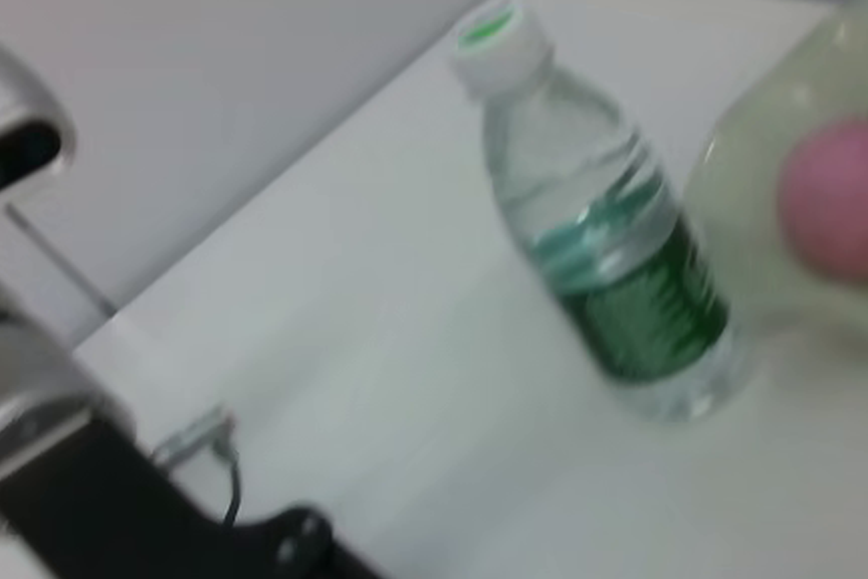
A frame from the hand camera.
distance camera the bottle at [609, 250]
43 centimeters

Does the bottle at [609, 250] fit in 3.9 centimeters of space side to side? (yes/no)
No

